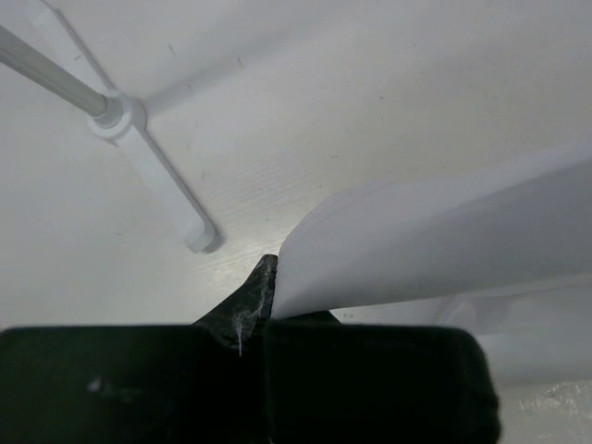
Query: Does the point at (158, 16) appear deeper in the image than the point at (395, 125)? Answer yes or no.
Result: yes
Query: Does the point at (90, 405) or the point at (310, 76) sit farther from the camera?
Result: point at (310, 76)
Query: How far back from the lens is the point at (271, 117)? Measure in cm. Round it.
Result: 39
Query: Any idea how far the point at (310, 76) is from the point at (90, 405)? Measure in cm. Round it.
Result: 40
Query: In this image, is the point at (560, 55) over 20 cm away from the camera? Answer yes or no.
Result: yes
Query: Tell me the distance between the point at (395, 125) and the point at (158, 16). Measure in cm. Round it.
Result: 31
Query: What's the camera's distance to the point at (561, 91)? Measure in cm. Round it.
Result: 34
